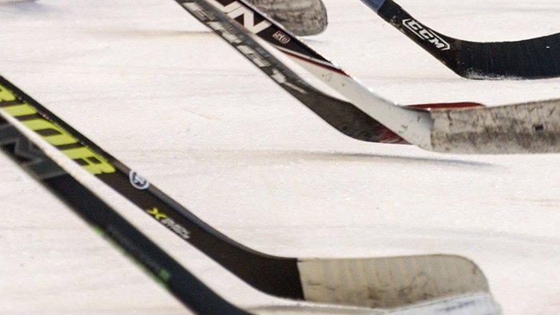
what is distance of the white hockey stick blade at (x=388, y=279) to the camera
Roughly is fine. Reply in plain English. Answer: That's 2.2 metres.
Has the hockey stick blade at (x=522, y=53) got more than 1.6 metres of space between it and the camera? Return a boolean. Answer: true
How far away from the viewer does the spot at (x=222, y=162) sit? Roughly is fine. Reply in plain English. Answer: That's 2.6 metres.
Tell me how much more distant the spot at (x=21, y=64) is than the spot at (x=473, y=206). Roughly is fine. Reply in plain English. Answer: About 0.5 metres.
